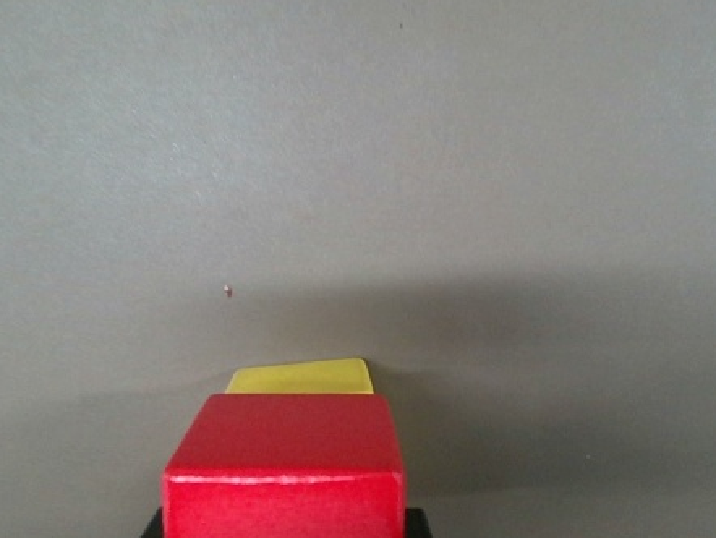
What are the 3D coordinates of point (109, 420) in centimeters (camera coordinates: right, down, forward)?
(-9.5, 5.8, 23.2)

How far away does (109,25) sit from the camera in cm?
21.8

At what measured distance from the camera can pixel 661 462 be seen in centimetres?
24.7

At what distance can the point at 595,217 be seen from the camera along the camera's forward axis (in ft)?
0.773

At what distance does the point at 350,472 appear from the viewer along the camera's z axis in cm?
12.9

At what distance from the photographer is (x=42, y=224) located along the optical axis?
22.3 centimetres

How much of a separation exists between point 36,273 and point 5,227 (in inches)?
0.76

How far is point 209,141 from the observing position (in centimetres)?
22.4

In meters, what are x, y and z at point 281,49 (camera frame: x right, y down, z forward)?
(-0.027, -0.076, 0.222)

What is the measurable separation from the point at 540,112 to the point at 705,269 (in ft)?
0.284

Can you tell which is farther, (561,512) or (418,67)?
(561,512)

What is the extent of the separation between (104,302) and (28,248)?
3.3 cm

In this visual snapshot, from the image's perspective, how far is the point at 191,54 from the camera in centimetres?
22.1

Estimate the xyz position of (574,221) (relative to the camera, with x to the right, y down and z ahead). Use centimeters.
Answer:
(7.9, -1.7, 23.5)

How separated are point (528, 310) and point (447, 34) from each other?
0.103 metres

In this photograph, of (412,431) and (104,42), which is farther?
(412,431)

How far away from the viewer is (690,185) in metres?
0.237

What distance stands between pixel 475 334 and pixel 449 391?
0.024 m

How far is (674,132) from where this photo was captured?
23.4cm

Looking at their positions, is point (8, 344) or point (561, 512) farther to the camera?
point (561, 512)

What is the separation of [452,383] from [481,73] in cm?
11.3
